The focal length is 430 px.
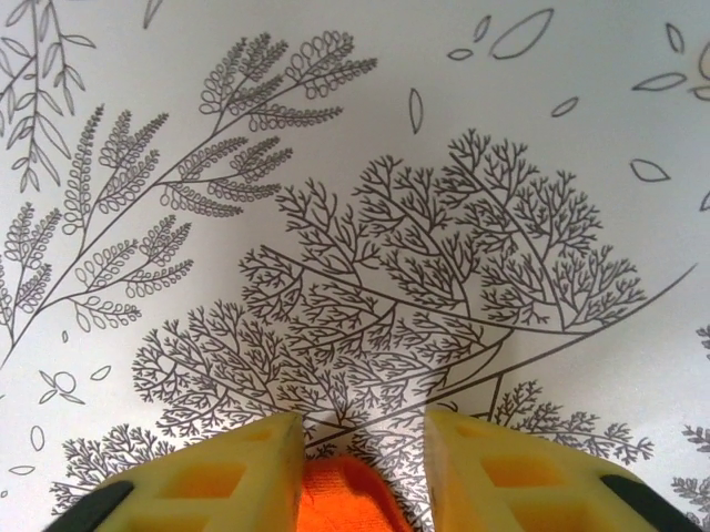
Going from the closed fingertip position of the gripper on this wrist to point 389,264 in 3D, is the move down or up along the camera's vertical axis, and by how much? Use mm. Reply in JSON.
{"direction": "up", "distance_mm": 36}

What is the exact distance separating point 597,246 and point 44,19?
0.11 metres

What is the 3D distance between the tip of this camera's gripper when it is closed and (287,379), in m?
0.02

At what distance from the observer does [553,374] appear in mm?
86

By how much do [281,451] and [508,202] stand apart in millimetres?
59

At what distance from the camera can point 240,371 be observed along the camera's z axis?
96 mm

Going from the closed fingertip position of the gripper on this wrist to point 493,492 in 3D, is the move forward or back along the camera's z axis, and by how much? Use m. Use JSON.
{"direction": "back", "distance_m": 0.034}

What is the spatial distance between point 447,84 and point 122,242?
0.241 ft

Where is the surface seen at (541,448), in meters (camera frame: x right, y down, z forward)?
(0.030, 0.030, 0.071)

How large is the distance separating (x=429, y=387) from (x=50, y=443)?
9.8cm

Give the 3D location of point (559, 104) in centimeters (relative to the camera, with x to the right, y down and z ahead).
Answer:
(3.5, -2.8, 7.4)

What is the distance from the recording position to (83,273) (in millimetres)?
96

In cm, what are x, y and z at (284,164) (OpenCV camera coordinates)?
(-1.4, -1.9, 8.3)

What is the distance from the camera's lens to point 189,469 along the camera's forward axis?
0.07 meters

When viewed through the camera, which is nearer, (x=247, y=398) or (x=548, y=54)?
(x=548, y=54)

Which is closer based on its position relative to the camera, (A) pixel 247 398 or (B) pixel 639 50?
(B) pixel 639 50

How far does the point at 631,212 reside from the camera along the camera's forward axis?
76 millimetres

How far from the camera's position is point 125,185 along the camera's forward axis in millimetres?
89

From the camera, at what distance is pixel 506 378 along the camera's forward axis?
8.7cm

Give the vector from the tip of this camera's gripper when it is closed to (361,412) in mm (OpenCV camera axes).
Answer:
(-1, -4, 1)

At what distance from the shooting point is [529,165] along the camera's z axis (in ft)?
0.25

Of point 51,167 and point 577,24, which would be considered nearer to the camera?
point 577,24

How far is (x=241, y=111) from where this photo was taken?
0.269ft

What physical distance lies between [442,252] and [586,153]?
30mm

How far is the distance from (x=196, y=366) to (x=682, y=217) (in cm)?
10.1
